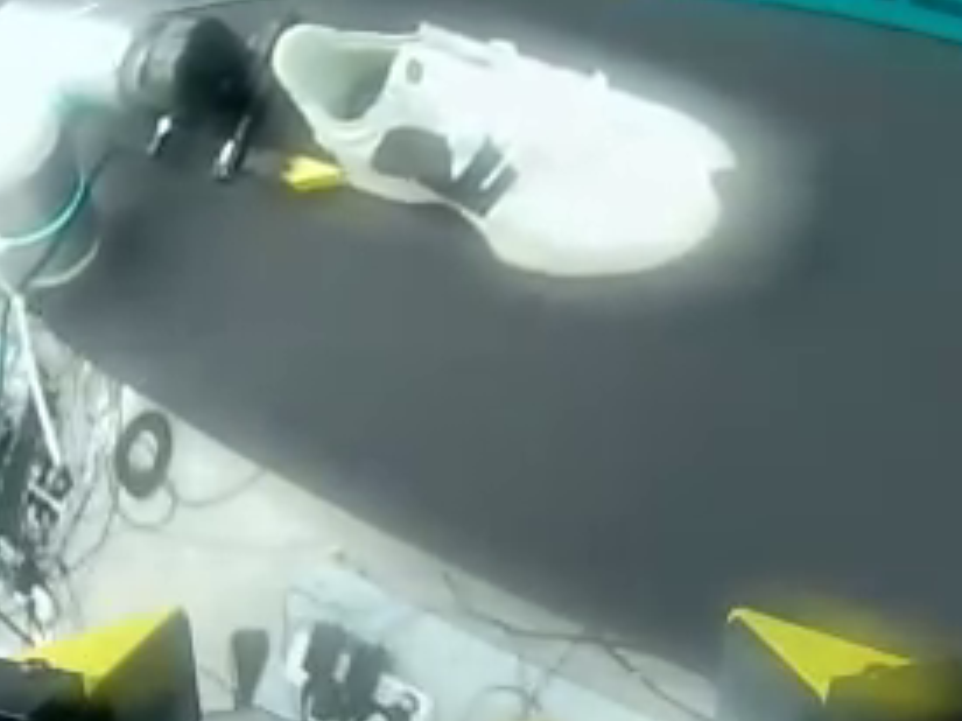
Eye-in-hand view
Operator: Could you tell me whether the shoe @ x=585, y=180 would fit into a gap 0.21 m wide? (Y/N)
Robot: Y
